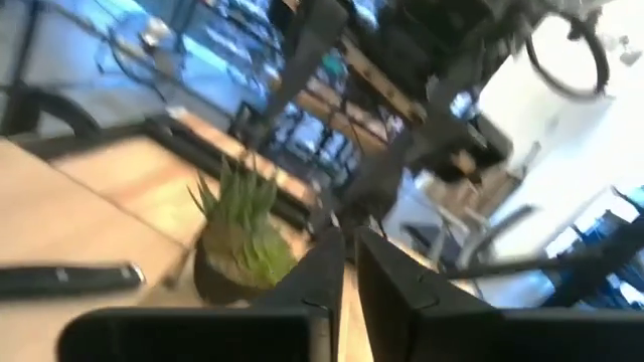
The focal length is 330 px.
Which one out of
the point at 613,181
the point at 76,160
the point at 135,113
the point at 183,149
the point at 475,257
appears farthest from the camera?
the point at 613,181

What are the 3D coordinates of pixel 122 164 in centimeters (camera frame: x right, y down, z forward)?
(-26.9, -2.6, 43.2)

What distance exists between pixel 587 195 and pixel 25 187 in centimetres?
460.5

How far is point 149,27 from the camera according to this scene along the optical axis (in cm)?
262.3

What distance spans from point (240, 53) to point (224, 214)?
382.1cm

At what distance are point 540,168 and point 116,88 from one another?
175.53 inches

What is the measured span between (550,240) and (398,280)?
15.207ft

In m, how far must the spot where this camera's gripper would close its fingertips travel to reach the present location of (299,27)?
0.142

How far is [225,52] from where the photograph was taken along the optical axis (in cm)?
374.5

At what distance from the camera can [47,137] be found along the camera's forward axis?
377 millimetres

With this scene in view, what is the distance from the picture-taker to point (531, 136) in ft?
12.720

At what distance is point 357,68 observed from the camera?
209mm

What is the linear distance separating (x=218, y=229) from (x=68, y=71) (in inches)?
108.43

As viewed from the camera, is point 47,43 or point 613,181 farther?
point 613,181

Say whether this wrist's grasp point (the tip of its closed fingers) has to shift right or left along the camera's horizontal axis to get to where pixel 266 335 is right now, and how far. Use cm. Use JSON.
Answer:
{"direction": "left", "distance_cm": 1.6}

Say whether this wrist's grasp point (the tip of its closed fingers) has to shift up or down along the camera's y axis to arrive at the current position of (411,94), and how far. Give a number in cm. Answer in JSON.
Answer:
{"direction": "up", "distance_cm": 7.7}

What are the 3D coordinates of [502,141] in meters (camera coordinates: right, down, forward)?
(0.115, -0.028, 0.208)

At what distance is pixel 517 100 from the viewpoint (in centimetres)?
383.0

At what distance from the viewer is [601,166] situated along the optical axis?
3.520 metres

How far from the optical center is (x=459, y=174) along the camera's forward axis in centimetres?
22.9

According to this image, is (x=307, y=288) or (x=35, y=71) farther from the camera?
(x=35, y=71)

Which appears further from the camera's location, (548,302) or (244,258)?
(548,302)

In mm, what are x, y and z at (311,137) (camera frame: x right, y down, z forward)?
(-117, -436, 3031)

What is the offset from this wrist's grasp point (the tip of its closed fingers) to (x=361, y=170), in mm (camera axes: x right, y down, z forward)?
(48, -40, 397)

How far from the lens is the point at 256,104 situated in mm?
2318

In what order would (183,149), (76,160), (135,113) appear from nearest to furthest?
1. (76,160)
2. (183,149)
3. (135,113)

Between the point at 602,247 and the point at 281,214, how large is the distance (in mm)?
498
